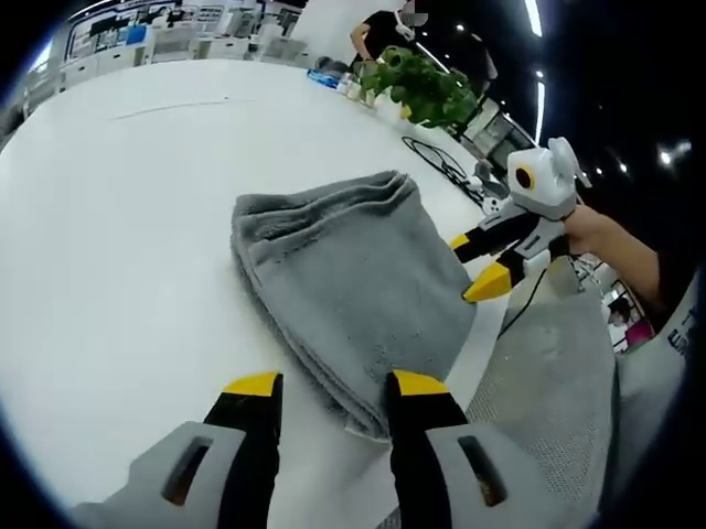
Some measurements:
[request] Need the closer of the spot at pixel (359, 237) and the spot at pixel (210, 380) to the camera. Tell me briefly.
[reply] Going with the spot at pixel (210, 380).
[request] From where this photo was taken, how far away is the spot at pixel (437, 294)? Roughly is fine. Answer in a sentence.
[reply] I'd say 17 centimetres.
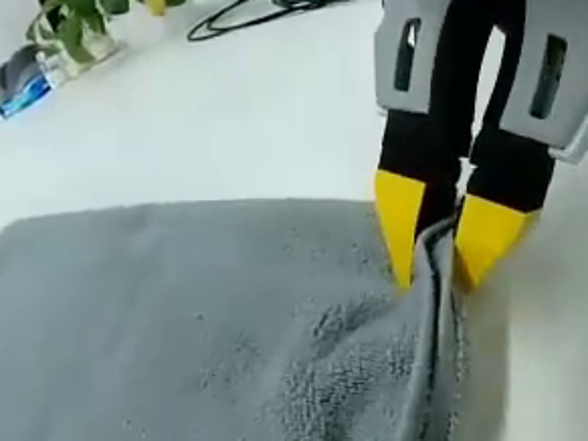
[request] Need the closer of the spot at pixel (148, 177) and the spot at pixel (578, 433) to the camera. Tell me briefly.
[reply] Going with the spot at pixel (578, 433).
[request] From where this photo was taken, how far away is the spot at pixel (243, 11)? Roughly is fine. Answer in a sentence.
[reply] I'd say 63 centimetres.
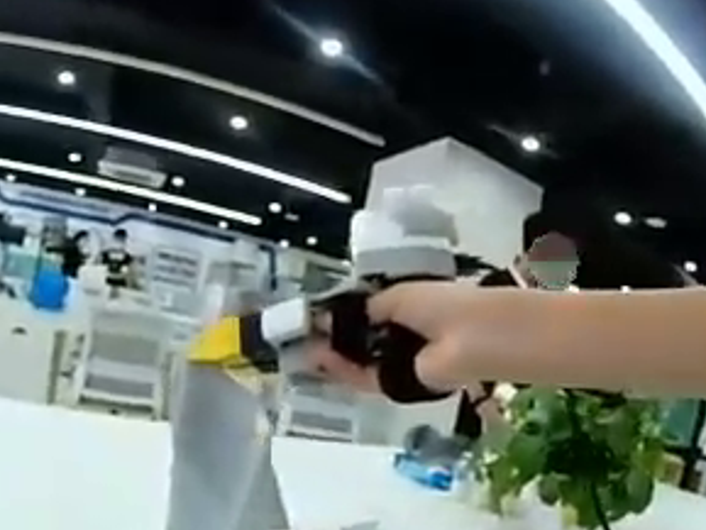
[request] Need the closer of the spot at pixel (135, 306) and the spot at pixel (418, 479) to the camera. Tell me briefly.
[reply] Going with the spot at pixel (418, 479).
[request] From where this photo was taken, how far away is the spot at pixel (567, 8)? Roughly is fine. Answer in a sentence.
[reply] I'd say 251 centimetres.
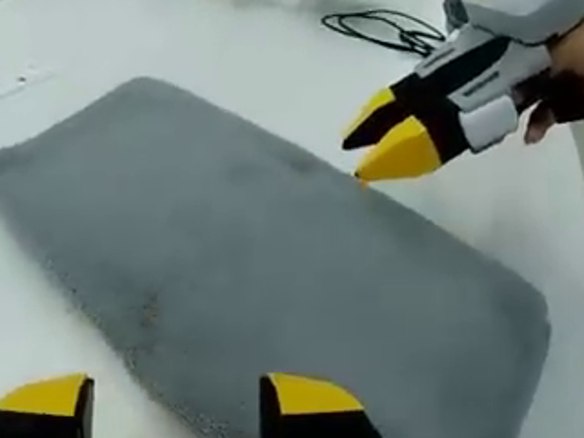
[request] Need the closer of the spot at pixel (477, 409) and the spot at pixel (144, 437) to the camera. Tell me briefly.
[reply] Going with the spot at pixel (144, 437).
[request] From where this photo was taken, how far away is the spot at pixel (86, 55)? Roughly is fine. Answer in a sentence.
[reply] I'd say 38 centimetres.
